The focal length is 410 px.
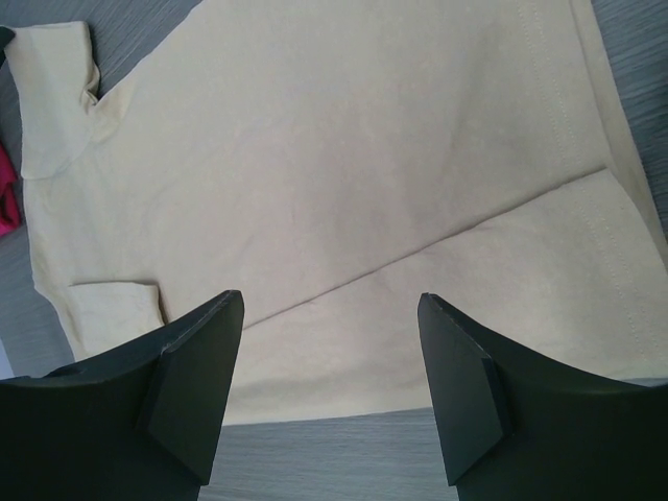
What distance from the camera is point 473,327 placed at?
0.349 ft

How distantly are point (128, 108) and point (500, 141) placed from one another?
0.35m

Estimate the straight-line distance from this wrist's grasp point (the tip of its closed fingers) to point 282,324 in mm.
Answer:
208

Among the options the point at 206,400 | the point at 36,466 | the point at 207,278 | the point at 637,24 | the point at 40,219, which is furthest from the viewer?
the point at 40,219

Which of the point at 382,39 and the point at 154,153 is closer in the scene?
the point at 382,39

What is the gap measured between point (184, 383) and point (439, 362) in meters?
0.07

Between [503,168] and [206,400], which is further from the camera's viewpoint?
[503,168]

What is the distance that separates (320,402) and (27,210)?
48.3 cm

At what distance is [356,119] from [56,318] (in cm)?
53.3

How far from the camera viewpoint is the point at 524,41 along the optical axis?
0.22m

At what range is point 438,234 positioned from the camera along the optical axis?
10.34 inches

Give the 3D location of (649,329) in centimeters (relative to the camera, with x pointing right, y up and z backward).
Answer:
(16.5, -4.2, -21.3)

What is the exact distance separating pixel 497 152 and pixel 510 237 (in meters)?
0.05

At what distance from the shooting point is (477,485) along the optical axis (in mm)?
89

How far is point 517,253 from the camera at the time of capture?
0.24 metres

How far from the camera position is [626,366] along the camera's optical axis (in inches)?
8.72

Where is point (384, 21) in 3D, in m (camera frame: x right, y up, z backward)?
(0.031, 0.142, -0.252)

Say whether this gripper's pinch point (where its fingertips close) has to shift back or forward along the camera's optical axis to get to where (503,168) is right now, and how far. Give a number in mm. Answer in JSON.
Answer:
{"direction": "forward", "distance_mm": 85}

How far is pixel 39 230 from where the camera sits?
1.767 ft

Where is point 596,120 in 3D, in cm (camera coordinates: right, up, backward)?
(13.3, 6.6, -20.7)

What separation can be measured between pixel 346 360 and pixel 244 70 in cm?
23.9

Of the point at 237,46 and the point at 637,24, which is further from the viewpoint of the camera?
the point at 237,46

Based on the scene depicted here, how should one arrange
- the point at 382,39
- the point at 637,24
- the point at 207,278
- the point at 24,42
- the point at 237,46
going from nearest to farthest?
the point at 637,24
the point at 382,39
the point at 237,46
the point at 207,278
the point at 24,42

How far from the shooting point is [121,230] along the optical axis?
44.1 cm

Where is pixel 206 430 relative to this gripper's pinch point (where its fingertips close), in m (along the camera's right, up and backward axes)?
(-0.032, -0.031, 0.040)

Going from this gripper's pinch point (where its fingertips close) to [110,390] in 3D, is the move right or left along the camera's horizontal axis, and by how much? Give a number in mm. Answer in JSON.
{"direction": "left", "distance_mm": 32}

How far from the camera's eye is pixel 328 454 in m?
0.35
